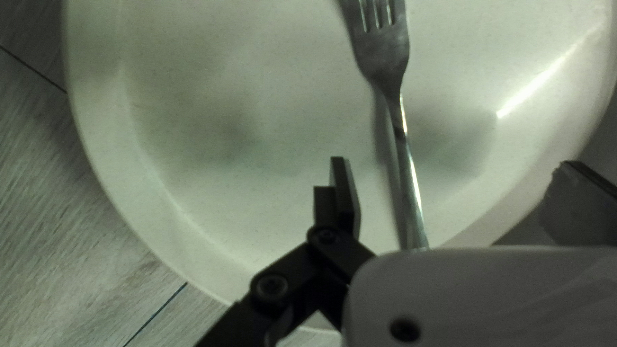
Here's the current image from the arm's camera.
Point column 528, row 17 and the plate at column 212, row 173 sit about 15.9 cm from each other.
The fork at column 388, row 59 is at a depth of 15.1 cm.
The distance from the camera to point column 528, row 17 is 14.7 cm.
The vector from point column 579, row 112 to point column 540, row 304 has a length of 14.0 cm.
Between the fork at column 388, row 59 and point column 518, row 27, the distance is 5.7 cm.
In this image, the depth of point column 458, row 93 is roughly 16.1 cm.
